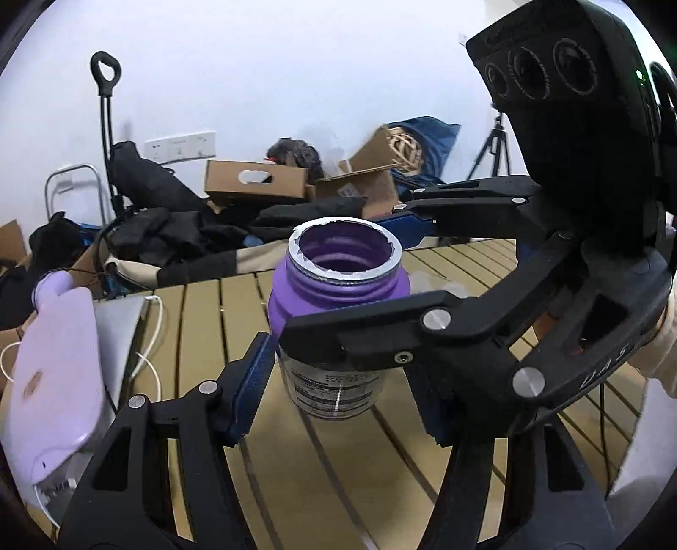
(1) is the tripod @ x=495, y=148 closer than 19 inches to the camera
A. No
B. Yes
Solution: A. No
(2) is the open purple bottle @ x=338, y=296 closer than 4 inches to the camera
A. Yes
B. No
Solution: A. Yes
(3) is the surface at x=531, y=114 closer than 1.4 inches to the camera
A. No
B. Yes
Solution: A. No
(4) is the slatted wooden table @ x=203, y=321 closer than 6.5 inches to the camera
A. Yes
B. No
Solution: B. No
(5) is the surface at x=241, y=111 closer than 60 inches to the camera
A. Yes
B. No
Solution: A. Yes
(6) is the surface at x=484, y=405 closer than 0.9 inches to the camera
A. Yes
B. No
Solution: B. No
